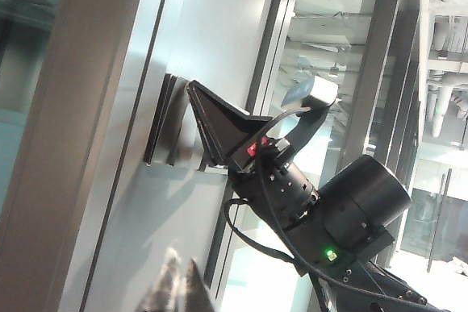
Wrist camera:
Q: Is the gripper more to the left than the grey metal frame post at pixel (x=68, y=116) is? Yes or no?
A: No.
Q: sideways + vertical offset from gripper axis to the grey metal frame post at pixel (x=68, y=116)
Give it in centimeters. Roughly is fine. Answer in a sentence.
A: In the gripper frame, pointing the fingers straight at the grey metal frame post at pixel (x=68, y=116) calls for a shift of 10 centimeters to the left and 4 centimeters down.
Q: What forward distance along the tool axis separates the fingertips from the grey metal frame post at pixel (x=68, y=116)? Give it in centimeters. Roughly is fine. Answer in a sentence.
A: Only counting the approach direction, the grey metal frame post at pixel (x=68, y=116) is forward of the fingertip plane by 17 centimeters.
